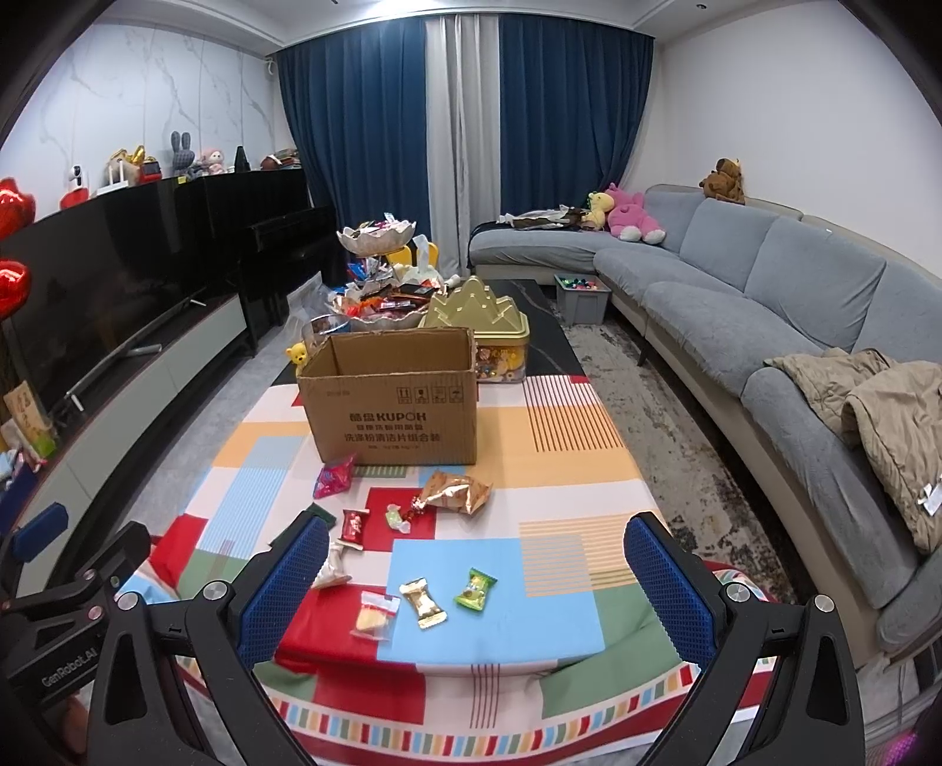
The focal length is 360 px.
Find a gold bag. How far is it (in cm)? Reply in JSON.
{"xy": [457, 491], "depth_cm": 42.2}
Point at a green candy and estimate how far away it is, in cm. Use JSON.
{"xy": [474, 588], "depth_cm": 34.0}
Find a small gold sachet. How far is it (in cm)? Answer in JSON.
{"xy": [423, 601], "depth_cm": 33.4}
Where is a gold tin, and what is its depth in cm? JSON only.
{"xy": [477, 310], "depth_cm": 62.8}
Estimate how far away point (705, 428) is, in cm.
114.8
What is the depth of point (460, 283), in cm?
120.5
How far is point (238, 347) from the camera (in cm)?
177.4
